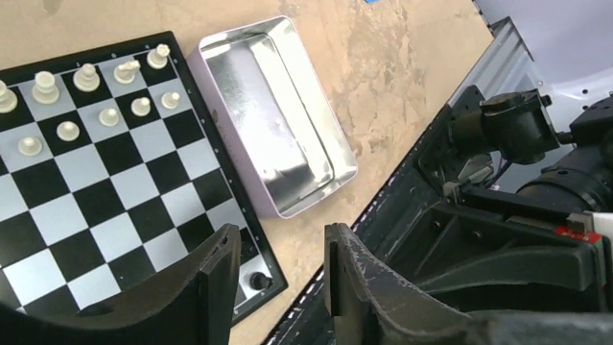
How far must I push the gripper forward so the fingertips line up with the shiny metal tray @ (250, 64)?
approximately 308 mm
How far back from the lens is the board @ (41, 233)?
approximately 319 mm
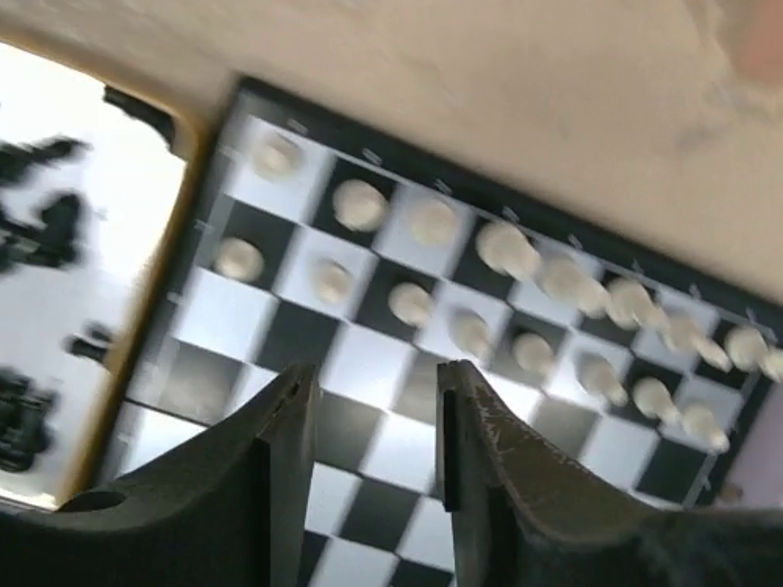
How far must I push the gripper forward so the fingertips line up with the checkered board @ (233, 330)?
approximately 85 mm
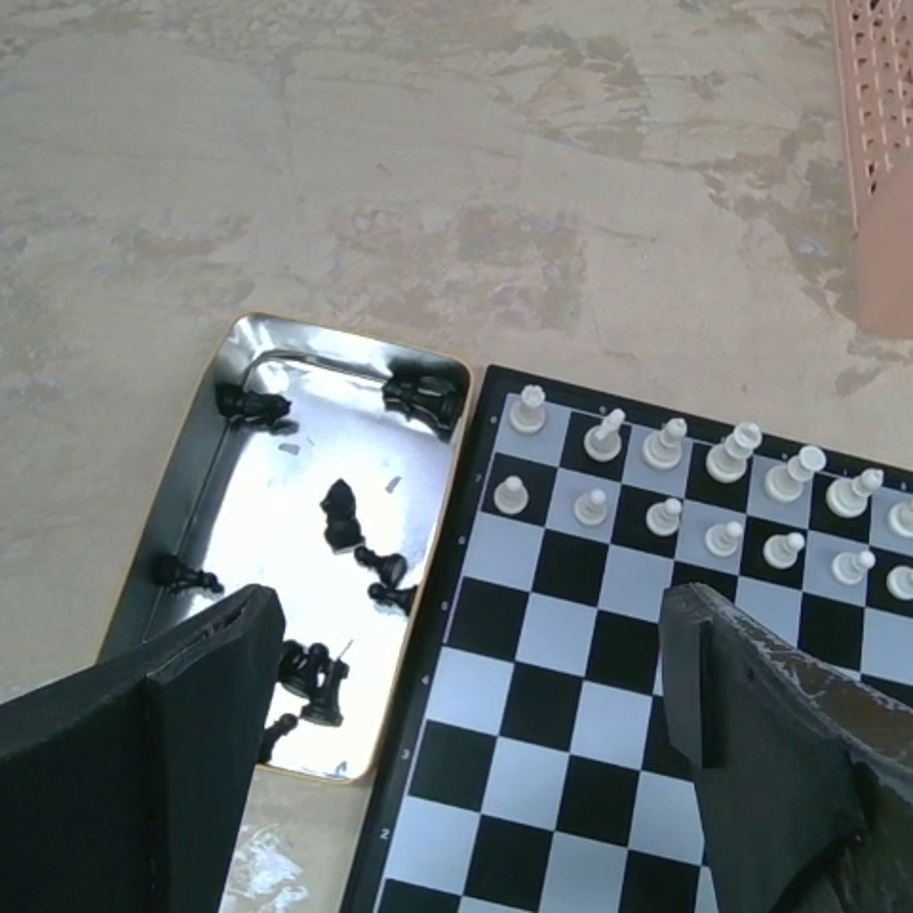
How far must I push the gripper forward so the fingertips line up with the board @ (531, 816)?
approximately 39 mm
